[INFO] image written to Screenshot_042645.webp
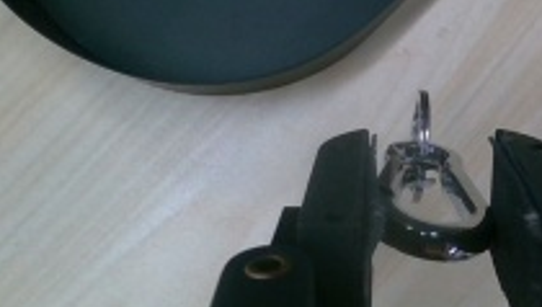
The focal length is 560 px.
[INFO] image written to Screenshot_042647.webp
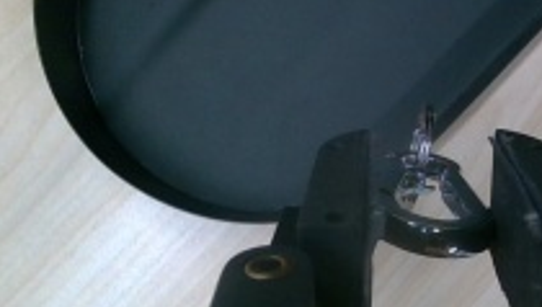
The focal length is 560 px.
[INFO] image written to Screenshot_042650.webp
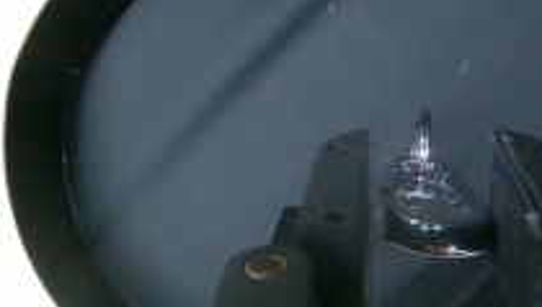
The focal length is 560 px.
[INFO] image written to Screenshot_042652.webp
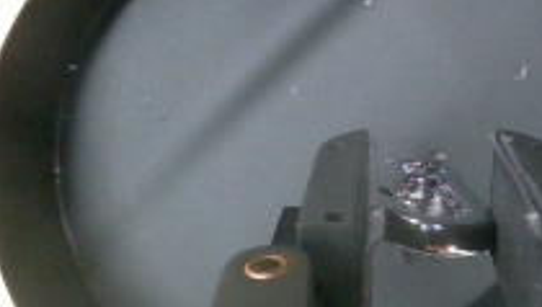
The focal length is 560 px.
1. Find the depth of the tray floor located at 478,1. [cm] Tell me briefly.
15.0 centimeters, roughly.
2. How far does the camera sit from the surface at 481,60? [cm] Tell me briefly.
Roughly 15.0 centimeters.
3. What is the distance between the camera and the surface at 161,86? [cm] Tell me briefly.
Maybe 16.4 centimeters.
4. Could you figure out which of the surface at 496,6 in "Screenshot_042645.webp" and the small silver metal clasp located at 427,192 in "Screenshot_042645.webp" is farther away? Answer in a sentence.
The surface at 496,6 in "Screenshot_042645.webp", it's more distant.
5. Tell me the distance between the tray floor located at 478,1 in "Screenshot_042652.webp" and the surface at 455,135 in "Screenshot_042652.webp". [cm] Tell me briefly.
3.9 centimeters
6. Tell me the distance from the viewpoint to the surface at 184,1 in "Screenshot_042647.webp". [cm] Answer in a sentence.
It's roughly 23.1 centimeters from the lens.
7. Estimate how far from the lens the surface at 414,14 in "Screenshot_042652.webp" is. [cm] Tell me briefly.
Around 15.3 centimeters.
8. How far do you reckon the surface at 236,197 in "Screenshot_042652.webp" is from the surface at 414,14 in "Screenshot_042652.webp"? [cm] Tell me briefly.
7.2 centimeters
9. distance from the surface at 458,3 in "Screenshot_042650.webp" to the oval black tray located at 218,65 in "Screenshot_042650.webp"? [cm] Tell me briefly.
Roughly 8.1 centimeters.
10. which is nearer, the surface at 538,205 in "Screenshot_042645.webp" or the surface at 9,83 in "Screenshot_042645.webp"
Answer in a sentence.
It's the surface at 538,205 in "Screenshot_042645.webp".
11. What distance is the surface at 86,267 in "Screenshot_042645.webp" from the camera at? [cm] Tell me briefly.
Close to 20.6 centimeters.
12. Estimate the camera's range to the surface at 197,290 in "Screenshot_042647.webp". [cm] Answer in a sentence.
It's 23.1 centimeters away.
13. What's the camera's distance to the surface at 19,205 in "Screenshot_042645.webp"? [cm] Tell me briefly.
Approximately 20.9 centimeters.
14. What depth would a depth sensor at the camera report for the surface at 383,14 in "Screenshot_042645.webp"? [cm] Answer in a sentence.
It's about 18.4 centimeters away.
